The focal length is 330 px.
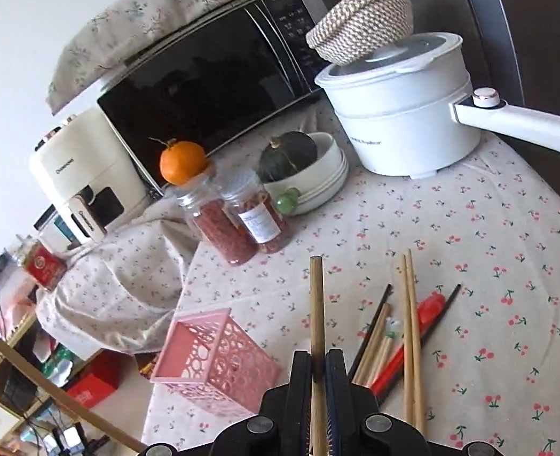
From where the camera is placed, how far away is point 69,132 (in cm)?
60.0

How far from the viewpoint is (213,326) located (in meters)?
0.309

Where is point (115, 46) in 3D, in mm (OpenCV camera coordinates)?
(-308, -341, 486)

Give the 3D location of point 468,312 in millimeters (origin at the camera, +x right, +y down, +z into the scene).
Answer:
(178, 77, 268)

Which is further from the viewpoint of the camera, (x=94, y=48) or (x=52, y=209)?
(x=52, y=209)

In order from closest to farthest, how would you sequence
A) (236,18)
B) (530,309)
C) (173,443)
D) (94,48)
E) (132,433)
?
(530,309) < (173,443) < (94,48) < (236,18) < (132,433)

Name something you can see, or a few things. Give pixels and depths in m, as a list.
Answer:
- green squash (288, 156): 0.511 m
- cherry-print tablecloth (558, 354): 0.184 m
- red spoon (427, 314): 0.284 m
- white pot (403, 114): 0.394 m
- pink basket (211, 360): 0.250 m

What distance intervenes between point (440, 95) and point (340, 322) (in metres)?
0.315

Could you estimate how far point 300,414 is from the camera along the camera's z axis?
0.260 ft

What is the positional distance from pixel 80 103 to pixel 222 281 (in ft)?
2.359

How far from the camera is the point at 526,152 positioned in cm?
47.3

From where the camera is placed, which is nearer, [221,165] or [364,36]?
[364,36]

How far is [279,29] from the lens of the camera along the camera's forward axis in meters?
0.573

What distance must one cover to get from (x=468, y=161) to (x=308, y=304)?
0.323 meters

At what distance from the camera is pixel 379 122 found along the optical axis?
1.372 ft

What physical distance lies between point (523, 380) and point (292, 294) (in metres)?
0.288

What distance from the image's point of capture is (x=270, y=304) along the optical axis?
418 millimetres

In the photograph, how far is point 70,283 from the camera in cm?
70.0
